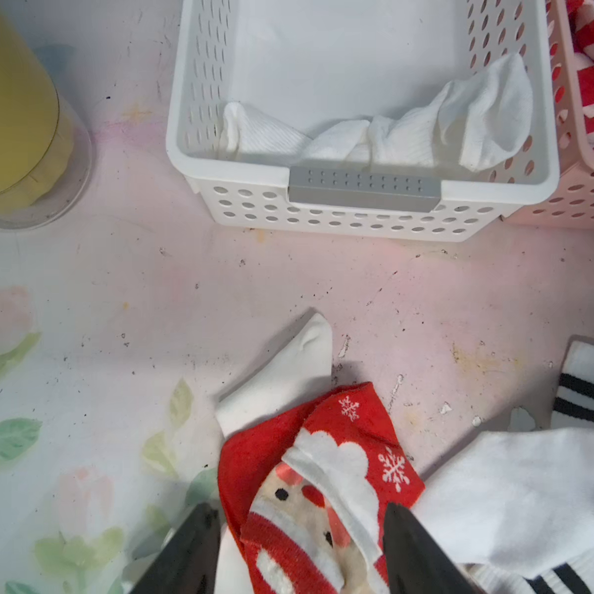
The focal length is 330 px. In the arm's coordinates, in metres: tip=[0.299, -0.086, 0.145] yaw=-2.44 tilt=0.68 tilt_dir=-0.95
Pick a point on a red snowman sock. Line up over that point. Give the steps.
Red snowman sock: at (331, 477)
Where the gripper would land: (290, 446)
Offset right in the picture ≈ 0.023 m
Offset up in the picture ≈ -0.014 m
Picture right, in the arm's axes = (cos(yaw), sin(yaw)) = (cos(-2.44), sin(-2.44)) = (-0.764, -0.645)
Picture up, in the arm's axes = (-sin(yaw), cos(yaw)) = (0.645, -0.764)
Move = offset right · picture right + offset up · picture up = 0.023 · (-0.764, -0.645) + (-0.014) · (0.645, -0.764) = (-0.027, -0.004) m
Goal = tip + move = (0.299, -0.086) + (-0.027, -0.004) = (0.272, -0.090) m
Distance to move = √((-0.027)² + (-0.004)²) = 0.027 m
Lined up before the move (within 0.02 m)? 0.027 ≥ 0.02, so no
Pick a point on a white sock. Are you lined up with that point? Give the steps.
White sock: at (455, 123)
Where the gripper would land: (290, 446)
Offset right in the picture ≈ 0.109 m
Offset up in the picture ≈ 0.195 m
Picture right, in the arm's axes = (cos(yaw), sin(yaw)) = (cos(-2.44), sin(-2.44)) = (-0.764, -0.645)
Picture up, in the arm's axes = (-sin(yaw), cos(yaw)) = (0.645, -0.764)
Move = offset right · picture right + offset up · picture up = 0.109 · (-0.764, -0.645) + 0.195 · (0.645, -0.764) = (0.042, -0.219) m
Goal = tip + move = (0.299, -0.086) + (0.042, -0.219) = (0.341, -0.305) m
Distance to move = √(0.042² + (-0.219)²) = 0.223 m
Lined up (within 0.02 m)? 0.223 ≥ 0.02, so no
